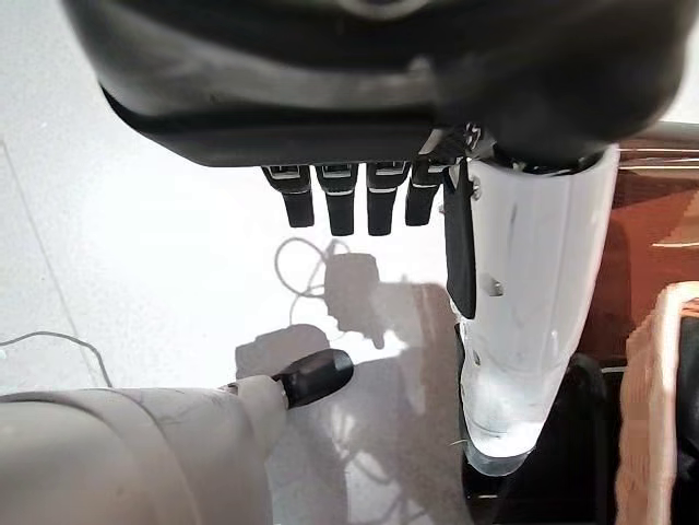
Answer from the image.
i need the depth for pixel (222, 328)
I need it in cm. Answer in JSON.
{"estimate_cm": 49.3}

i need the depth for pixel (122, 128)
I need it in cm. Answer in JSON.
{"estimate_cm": 55.3}

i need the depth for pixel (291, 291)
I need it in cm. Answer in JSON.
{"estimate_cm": 51.4}

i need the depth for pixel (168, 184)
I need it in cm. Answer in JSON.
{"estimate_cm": 53.5}

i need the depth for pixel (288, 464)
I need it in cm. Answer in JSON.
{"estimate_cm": 46.6}

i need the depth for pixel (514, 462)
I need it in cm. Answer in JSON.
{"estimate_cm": 9.5}

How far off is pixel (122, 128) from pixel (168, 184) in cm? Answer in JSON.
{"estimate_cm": 12.3}

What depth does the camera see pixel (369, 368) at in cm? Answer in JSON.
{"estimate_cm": 49.9}

